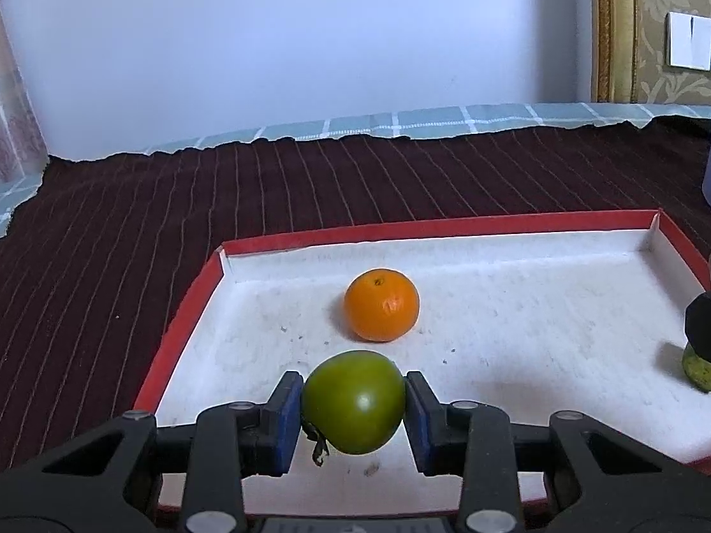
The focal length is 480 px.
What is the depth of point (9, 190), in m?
0.634
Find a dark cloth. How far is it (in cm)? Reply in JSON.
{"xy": [46, 343], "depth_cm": 30.4}
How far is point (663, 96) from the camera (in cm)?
62.3
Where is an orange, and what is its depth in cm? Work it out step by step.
Location: (380, 303)
Endpoints: (348, 321), (415, 288)
Apparent size = √((415 - 348)² + (321 - 288)²) = 75 px
Real size ≈ 4.1 cm
Distance = focal length × real size / apparent size = 480 × 4.1 / 75 = 26.2 cm
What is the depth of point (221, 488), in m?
0.070
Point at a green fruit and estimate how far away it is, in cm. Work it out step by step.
Location: (355, 395)
Endpoints: (319, 364), (393, 433)
Apparent size = √((393 - 319)² + (433 - 364)²) = 101 px
Real size ≈ 3.0 cm
Distance = focal length × real size / apparent size = 480 × 3.0 / 101 = 14.3 cm
